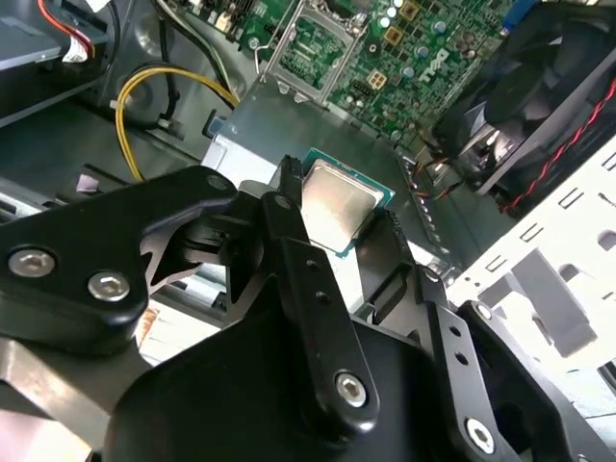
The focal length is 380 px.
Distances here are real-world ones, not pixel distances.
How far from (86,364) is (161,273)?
0.038 m

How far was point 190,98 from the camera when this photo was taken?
1.035 feet

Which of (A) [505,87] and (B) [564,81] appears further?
(A) [505,87]

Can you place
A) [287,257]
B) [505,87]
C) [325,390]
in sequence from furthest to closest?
[505,87] → [287,257] → [325,390]

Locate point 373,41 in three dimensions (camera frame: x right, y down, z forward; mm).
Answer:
(49, -137, 277)

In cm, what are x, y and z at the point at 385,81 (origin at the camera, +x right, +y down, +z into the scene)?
(6.0, -11.4, 29.2)

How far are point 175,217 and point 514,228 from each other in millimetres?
155

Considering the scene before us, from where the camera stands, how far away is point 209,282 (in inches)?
8.47

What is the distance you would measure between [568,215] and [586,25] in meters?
0.095

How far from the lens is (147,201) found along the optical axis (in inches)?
3.47

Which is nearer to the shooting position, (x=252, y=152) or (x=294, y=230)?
(x=294, y=230)

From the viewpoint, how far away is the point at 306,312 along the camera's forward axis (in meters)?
0.074

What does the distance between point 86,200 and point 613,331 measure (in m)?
0.568

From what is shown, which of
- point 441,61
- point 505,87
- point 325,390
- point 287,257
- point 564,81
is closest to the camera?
point 325,390

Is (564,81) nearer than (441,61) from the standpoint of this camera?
Yes

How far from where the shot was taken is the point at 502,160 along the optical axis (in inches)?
6.96

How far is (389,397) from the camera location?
0.240ft

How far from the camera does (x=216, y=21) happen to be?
264 mm

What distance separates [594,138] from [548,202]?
0.031 metres

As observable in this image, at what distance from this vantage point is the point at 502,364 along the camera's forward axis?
10.0 centimetres

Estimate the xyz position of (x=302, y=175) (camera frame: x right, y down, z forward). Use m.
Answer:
(-0.002, -0.019, 0.138)

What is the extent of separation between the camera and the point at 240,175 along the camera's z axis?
185mm

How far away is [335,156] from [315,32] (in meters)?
0.106
